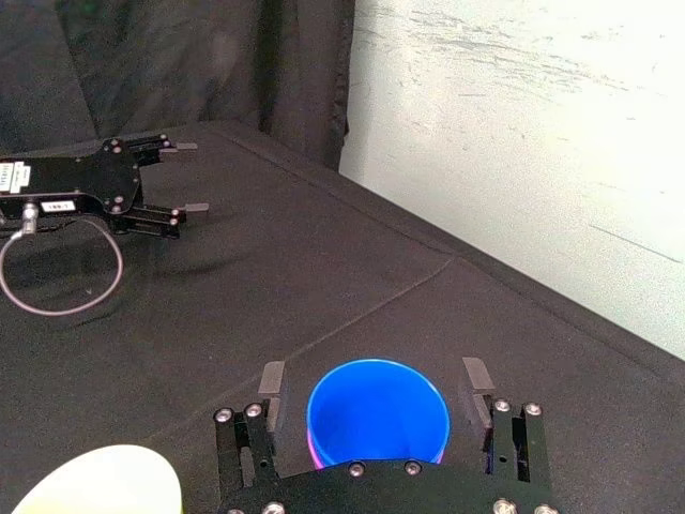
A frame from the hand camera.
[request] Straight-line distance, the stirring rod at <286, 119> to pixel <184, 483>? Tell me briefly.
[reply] I can't find the stirring rod in this picture.
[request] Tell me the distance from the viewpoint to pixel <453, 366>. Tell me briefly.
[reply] The distance from the camera to pixel <453, 366> is 33.3 cm.
